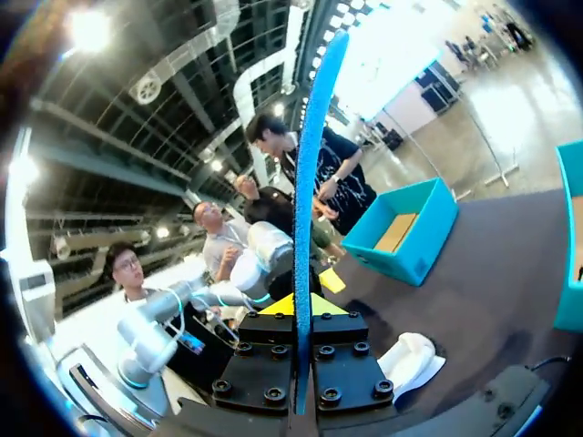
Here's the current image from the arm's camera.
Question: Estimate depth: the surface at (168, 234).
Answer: ~5.598 m

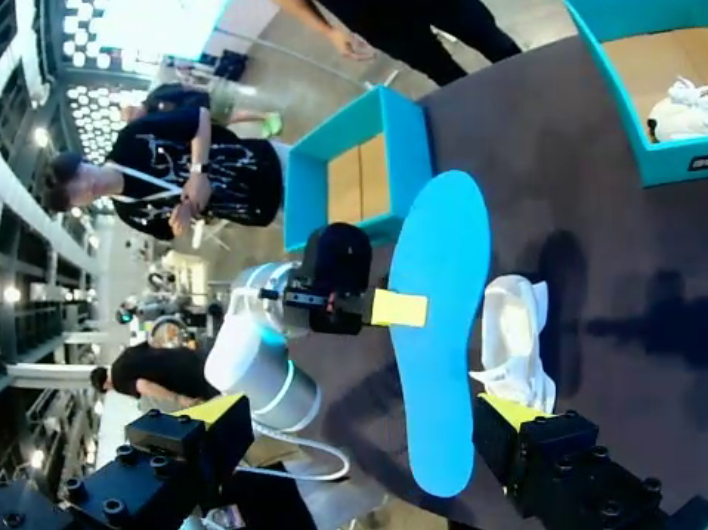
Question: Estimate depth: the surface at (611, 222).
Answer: ~0.356 m

